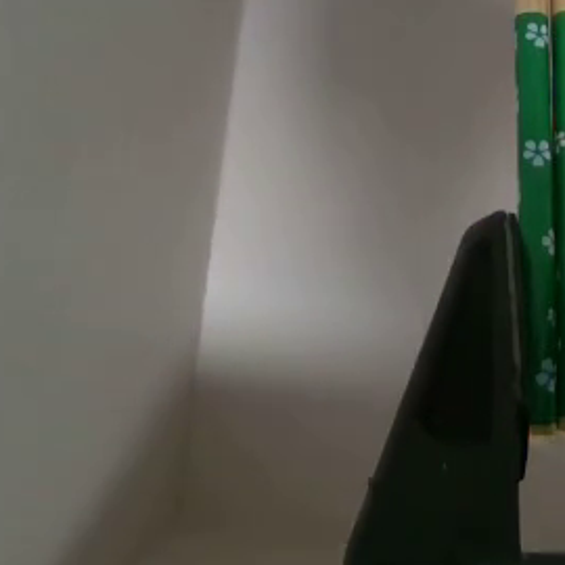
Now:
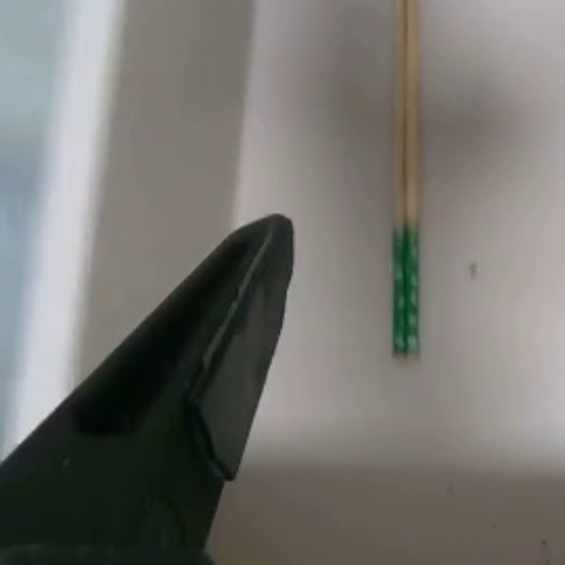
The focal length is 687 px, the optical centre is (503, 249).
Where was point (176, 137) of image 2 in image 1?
out of view
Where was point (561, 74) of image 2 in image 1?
out of view
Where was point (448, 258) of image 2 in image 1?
out of view
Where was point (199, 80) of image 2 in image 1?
out of view
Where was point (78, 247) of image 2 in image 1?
out of view
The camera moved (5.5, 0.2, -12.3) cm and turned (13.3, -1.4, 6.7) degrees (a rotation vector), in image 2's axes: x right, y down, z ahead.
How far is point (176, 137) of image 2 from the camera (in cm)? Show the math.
Match in image 1: out of view, so can't triangulate
Depth ≈ 30.9 cm
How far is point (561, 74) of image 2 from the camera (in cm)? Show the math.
Match in image 1: out of view, so can't triangulate
Depth ≈ 41.4 cm
